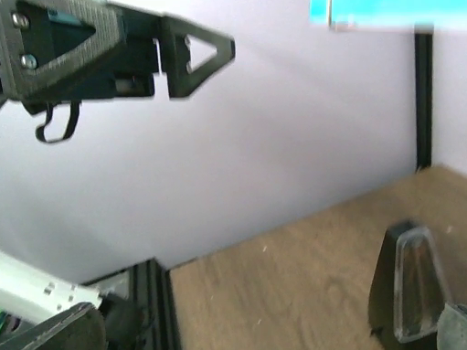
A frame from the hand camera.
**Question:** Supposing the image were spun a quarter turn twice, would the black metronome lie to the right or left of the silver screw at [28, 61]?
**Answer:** left

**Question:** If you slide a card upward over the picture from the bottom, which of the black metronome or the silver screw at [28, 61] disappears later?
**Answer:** the silver screw

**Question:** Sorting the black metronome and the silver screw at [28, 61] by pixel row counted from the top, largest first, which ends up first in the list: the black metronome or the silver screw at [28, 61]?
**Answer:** the black metronome

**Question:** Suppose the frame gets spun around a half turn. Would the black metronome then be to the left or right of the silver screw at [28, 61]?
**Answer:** left

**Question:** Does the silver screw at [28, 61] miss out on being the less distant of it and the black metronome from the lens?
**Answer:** no

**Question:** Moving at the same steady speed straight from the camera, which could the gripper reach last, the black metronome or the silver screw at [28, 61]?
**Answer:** the black metronome

